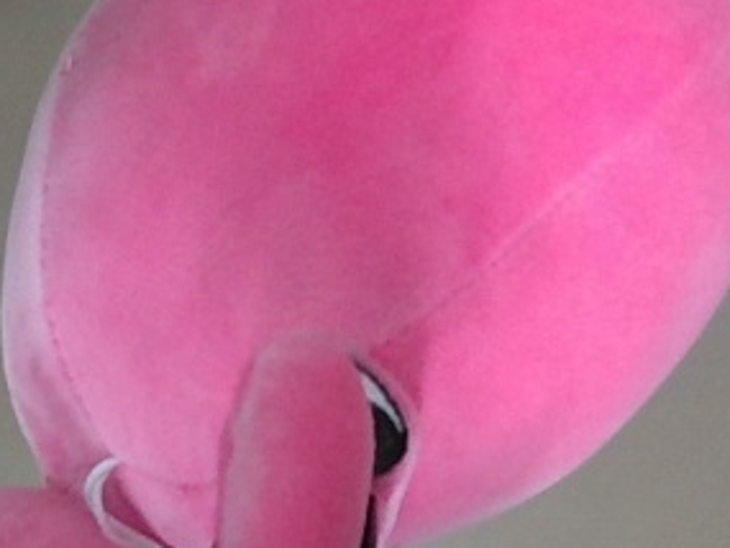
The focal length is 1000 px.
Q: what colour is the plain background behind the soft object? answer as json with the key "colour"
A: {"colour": "grey"}
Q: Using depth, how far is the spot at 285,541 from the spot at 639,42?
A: 15.8 centimetres
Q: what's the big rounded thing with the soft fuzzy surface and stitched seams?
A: it looks like a plush toy.
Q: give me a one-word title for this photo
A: closeup
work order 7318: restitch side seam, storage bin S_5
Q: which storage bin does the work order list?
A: bin S_5
